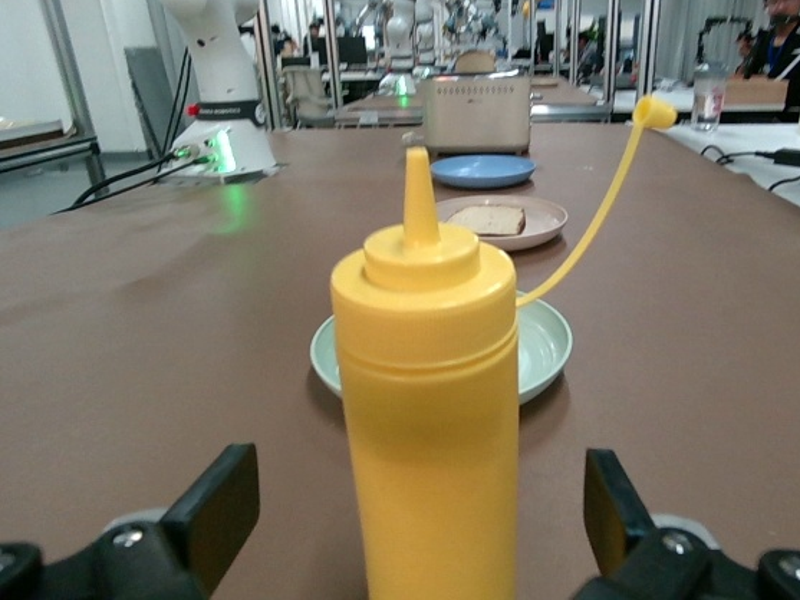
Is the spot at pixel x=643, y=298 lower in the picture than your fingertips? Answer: no
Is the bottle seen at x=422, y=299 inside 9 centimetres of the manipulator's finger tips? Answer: yes
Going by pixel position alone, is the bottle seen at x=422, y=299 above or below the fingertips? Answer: above
